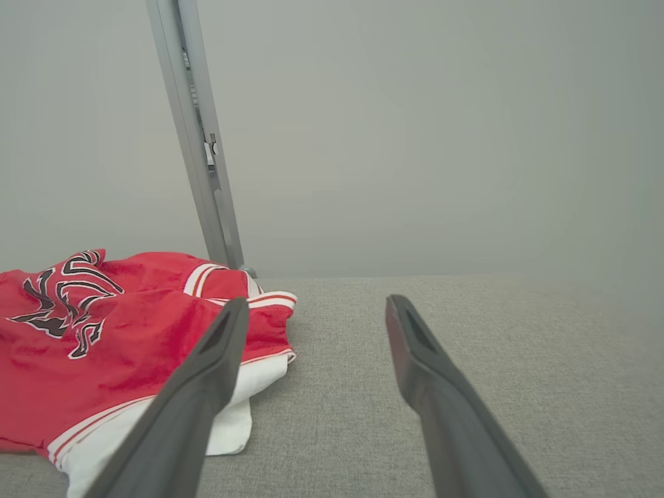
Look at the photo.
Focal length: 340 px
what is the distance from camera to the point at (x=439, y=64) minus the distance to the point at (x=431, y=376)
[A] 9 cm
[B] 26 cm
[C] 44 cm
[D] 16 cm
-> [C] 44 cm
Tell me which of the point at (x=420, y=37) and the point at (x=0, y=217) sits nearer to the lens.
[A] the point at (x=420, y=37)
[B] the point at (x=0, y=217)
-> [A] the point at (x=420, y=37)
distance camera the point at (x=469, y=343)
[A] 61 cm
[B] 29 cm
-> [B] 29 cm
For this image, determine the depth of the point at (x=503, y=182).
[A] 269 cm
[B] 127 cm
[C] 28 cm
[D] 60 cm
-> [D] 60 cm
Find the depth of the point at (x=23, y=21).
[A] 82 cm
[B] 30 cm
[C] 50 cm
-> [C] 50 cm
